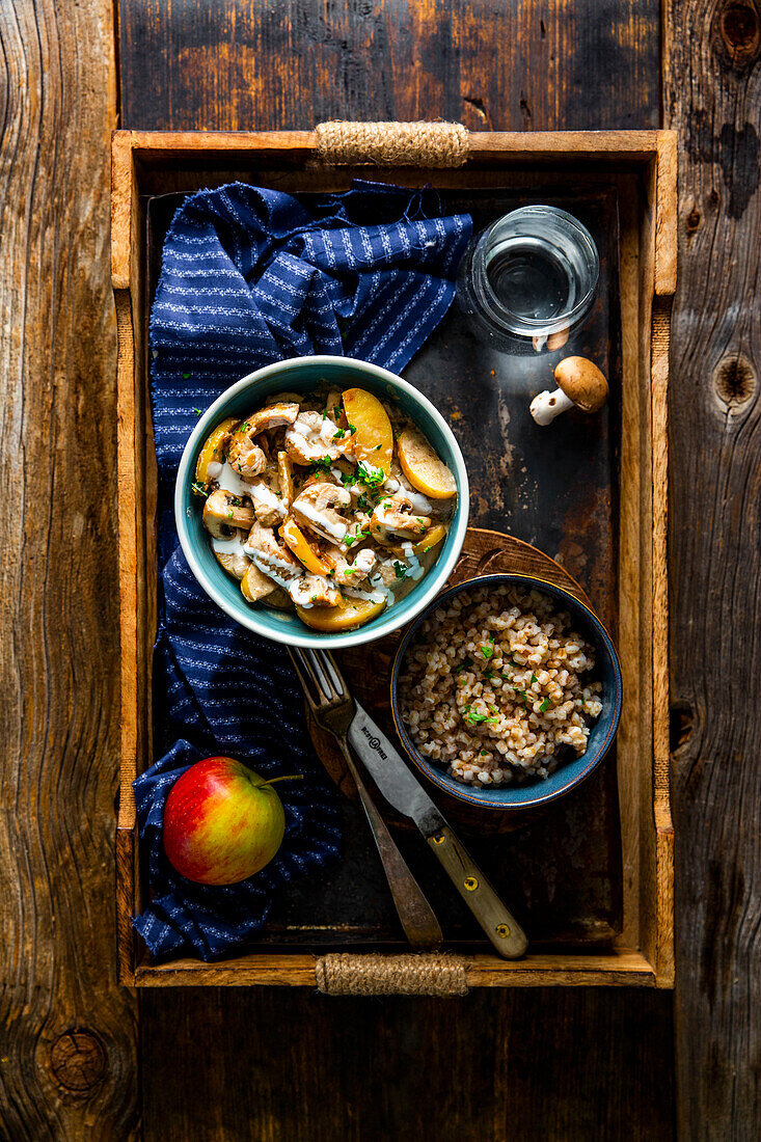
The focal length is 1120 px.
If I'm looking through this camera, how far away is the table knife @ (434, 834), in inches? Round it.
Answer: I'd estimate 28 inches.
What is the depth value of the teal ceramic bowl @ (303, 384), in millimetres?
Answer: It's 671 millimetres away.
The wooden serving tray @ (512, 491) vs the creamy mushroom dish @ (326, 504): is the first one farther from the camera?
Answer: yes
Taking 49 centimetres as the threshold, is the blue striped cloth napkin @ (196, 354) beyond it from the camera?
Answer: yes
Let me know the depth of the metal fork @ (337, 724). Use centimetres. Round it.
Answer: Maybe 71 centimetres.
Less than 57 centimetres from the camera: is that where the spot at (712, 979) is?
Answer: no
